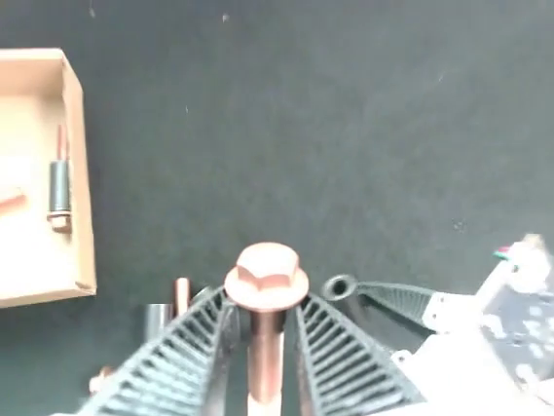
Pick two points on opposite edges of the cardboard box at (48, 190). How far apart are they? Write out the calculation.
True size ≈ 16.7 cm
Endpoints: (48, 49), (48, 300)
Apparent size = 300 − 49 = 251 px
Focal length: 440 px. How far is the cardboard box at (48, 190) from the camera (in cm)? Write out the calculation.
Distance = focal length × true size ÷ apparent size = 440 × 16.7 ÷ 251 = 29.3 cm
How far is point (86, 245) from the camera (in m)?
0.278
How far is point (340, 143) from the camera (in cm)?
34.3
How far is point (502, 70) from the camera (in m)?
0.387
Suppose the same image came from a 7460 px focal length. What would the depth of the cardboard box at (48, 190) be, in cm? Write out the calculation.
Distance = focal length × true size ÷ apparent size = 7460 × 16.7 ÷ 251 = 496.3 cm
